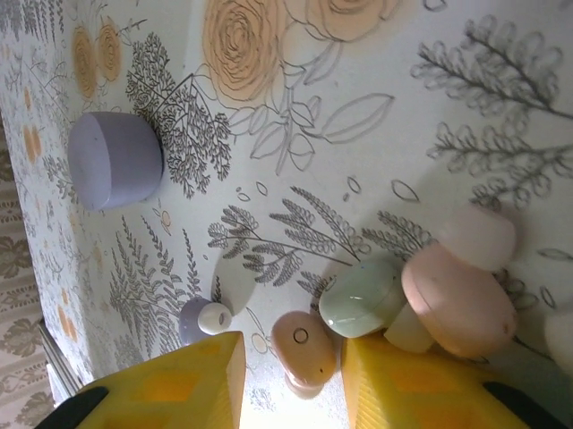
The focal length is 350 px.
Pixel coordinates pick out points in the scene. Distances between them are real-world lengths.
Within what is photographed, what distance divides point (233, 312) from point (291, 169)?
6.7 centimetres

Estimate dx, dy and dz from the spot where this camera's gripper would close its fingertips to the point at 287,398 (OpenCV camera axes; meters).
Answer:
(-0.002, 0.029, 0.029)

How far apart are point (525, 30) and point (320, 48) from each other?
43mm

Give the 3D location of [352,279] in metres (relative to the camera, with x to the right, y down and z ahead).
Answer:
(0.014, 0.015, 0.080)

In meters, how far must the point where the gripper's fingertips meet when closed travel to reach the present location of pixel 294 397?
0.04

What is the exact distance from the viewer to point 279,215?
107 mm

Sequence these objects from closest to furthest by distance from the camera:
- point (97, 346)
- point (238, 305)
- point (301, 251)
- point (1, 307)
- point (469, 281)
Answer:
point (469, 281), point (301, 251), point (238, 305), point (97, 346), point (1, 307)

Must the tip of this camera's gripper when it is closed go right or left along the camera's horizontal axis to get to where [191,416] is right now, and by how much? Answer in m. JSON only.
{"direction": "left", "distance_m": 0.017}

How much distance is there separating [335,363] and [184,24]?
0.12 m

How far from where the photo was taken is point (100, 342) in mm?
301

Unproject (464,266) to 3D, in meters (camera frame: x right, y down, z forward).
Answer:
(0.032, 0.010, 0.064)

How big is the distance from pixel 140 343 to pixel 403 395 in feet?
0.68

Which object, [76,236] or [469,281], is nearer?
[469,281]

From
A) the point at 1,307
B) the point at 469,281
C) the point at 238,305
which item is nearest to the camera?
the point at 469,281

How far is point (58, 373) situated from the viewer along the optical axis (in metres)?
0.52

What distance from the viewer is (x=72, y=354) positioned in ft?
1.35

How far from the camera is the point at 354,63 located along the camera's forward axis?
0.08 m

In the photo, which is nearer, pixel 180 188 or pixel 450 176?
pixel 450 176

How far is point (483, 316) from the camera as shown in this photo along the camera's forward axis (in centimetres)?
6.1

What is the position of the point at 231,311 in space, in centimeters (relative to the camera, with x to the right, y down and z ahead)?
(-2.3, 3.8, 13.7)

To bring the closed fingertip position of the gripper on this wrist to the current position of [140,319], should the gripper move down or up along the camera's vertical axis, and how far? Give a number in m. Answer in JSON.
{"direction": "down", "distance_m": 0.030}

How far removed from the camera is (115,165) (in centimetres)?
13.6

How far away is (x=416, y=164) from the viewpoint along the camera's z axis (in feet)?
0.24

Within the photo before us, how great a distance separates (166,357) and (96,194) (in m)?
0.10

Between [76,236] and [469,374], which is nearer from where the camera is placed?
[469,374]

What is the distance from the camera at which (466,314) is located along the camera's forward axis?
2.44 inches

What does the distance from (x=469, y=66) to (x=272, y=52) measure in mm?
53
